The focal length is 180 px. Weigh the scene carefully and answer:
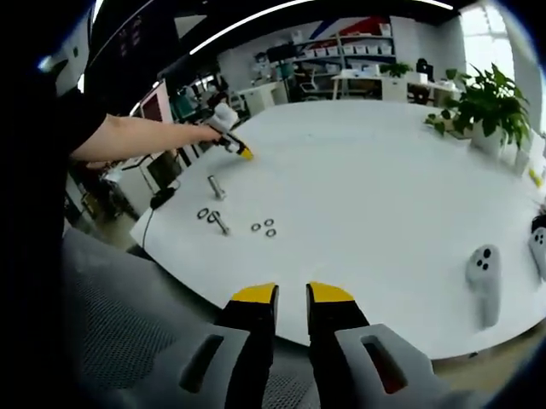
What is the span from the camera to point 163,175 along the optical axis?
1.98 meters

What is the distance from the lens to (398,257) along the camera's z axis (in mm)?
226

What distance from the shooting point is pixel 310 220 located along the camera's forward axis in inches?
12.87

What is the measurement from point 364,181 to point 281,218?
0.20 metres

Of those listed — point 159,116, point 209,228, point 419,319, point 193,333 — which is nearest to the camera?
point 193,333

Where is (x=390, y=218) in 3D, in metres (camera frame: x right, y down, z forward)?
(0.186, 0.027, 0.282)

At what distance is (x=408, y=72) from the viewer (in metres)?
1.74

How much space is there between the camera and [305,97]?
394.2 centimetres

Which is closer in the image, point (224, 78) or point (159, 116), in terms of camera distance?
point (159, 116)

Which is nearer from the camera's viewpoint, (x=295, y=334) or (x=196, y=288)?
(x=295, y=334)

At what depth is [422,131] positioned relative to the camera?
1.619ft

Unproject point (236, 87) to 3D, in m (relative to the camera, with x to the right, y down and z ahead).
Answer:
(-1.641, -3.856, 4.904)

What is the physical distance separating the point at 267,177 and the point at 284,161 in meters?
0.08

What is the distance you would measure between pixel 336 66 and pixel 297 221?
209.65 inches

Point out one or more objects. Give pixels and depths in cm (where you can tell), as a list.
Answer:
- stud [215, 186]: 42.4 cm
- grey mesh chair [110, 331]
- potted plant [490, 93]

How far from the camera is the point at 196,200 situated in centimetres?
47.6

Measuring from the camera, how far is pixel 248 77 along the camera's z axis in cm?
458.3

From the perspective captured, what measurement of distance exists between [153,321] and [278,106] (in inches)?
52.00
